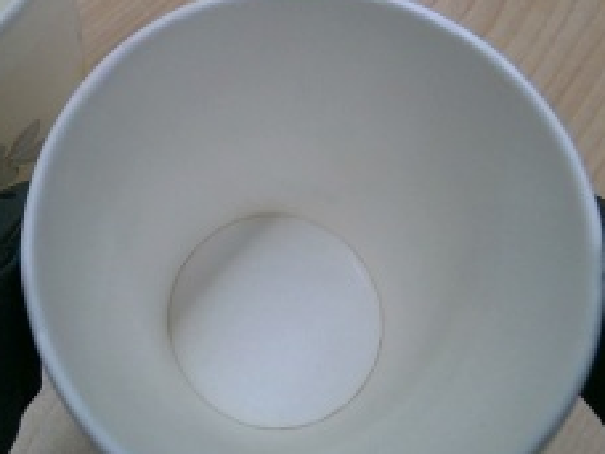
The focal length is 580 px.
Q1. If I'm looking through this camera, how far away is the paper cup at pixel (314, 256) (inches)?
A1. It's 5.5 in away.

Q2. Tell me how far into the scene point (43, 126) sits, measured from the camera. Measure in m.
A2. Approximately 0.111 m.

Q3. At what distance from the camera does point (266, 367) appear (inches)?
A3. The camera is 5.0 in from point (266, 367).

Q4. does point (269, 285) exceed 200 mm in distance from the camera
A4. nope

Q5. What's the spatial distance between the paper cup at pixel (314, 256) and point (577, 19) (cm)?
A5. That's roughly 12.3 cm.

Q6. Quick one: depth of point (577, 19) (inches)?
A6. I'd estimate 7.5 in.

